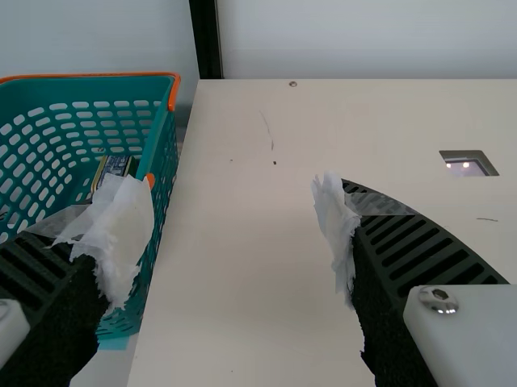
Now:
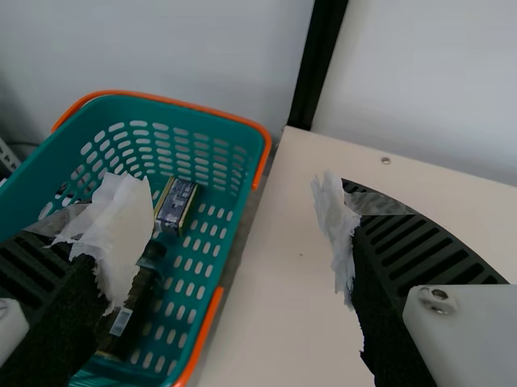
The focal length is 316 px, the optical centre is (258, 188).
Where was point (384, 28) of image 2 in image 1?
out of view
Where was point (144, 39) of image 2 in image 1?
[45, 32]
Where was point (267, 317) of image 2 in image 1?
[212, 213]
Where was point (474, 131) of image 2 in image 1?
[356, 39]
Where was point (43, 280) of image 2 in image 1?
on the gripper
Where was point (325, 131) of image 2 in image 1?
[238, 80]
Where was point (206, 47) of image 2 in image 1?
[106, 25]
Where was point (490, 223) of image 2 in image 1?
[393, 106]
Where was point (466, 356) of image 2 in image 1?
on the gripper
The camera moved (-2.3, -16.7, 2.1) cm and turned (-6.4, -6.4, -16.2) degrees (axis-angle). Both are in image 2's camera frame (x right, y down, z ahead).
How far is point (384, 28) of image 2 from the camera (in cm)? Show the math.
Same point in image 1: out of view, so can't triangulate
Depth ≈ 41.3 cm
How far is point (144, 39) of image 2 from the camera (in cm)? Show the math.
Same point in image 1: (45, 32)
Lens distortion: small
Without the rotation = (45, 32) rotated by (6.4, 6.4, 16.2) degrees = (135, -54)
Shift in y = -54 - 39 = -93 px
Pixels from centre = -54 - 188 = -242 px
Depth = (focal length × move down - pixels from centre × move ahead) / shift = (316 × (-16.7) - (-242) × 2.1) / (-93) = (-5277.2 - (-508.2)) / (-93) = -4769 / (-93) = 51.3 cm
